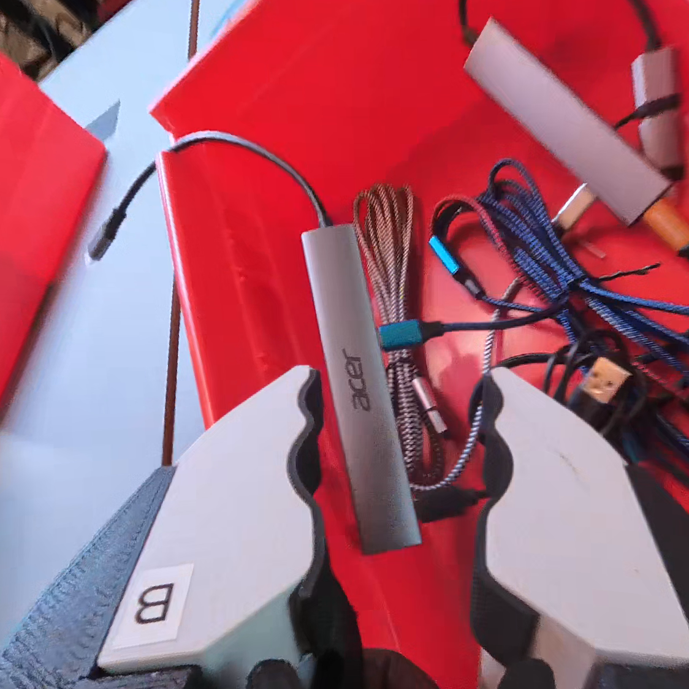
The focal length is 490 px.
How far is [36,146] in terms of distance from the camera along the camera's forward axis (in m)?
0.47

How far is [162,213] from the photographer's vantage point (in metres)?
0.43

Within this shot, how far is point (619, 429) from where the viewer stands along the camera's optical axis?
0.17m

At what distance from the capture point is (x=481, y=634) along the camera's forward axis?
0.240 ft

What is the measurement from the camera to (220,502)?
9.1cm

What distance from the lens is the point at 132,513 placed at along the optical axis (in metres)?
0.09

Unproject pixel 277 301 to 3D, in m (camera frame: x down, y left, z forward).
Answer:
(-0.016, 0.029, 0.238)

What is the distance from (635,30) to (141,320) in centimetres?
34.6

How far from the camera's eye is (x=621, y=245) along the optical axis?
0.21m

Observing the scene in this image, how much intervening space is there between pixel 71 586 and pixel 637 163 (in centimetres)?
21.7

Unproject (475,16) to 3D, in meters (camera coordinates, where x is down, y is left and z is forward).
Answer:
(-0.151, -0.065, 0.251)

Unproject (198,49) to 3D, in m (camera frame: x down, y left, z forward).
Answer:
(-0.251, 0.122, 0.496)

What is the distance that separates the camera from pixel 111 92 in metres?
0.56

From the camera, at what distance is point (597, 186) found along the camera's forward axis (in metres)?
0.20
